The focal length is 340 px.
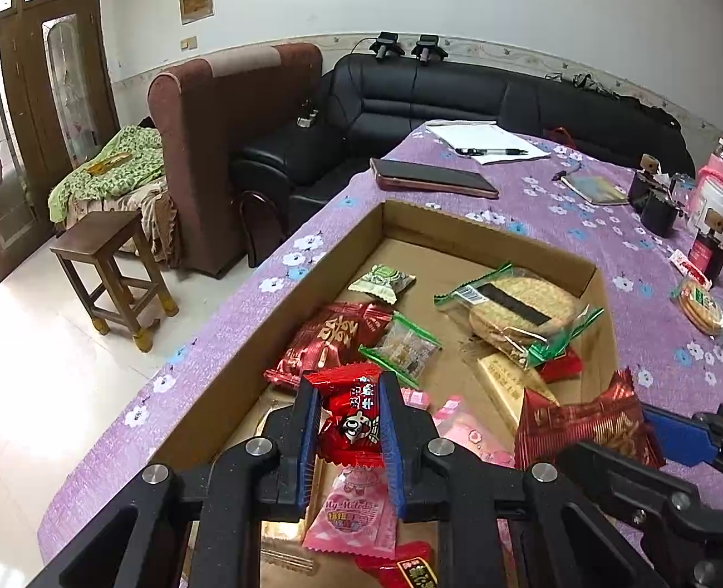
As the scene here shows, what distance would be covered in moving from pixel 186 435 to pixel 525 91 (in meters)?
1.59

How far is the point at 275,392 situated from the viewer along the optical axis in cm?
19.2

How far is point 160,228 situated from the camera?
125.6cm

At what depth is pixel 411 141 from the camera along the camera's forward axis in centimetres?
54.9

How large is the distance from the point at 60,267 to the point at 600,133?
305.7cm

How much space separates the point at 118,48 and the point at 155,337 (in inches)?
104.34

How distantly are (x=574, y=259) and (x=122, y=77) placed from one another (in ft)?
11.04

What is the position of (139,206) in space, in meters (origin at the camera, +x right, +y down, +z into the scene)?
(-0.974, -0.388, 1.246)

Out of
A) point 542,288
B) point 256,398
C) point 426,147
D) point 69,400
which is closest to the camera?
point 256,398

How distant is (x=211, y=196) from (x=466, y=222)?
1.19 meters

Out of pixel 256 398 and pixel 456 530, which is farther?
pixel 256 398

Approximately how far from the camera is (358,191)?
37.5cm

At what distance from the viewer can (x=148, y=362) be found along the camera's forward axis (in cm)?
109.7

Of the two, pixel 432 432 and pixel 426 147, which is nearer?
pixel 432 432

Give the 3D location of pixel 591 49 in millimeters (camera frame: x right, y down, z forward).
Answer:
(1114, -1148, 1028)

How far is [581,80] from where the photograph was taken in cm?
112.7

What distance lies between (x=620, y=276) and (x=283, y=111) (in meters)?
1.49

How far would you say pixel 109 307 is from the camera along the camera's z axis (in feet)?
3.87

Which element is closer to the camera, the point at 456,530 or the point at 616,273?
the point at 456,530

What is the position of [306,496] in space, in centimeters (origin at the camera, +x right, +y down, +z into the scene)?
(-1.2, 4.7, 6.8)

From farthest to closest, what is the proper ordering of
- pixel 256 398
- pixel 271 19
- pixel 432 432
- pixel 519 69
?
1. pixel 271 19
2. pixel 519 69
3. pixel 256 398
4. pixel 432 432

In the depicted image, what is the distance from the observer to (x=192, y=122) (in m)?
0.97

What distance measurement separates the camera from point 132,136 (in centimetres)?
182.9
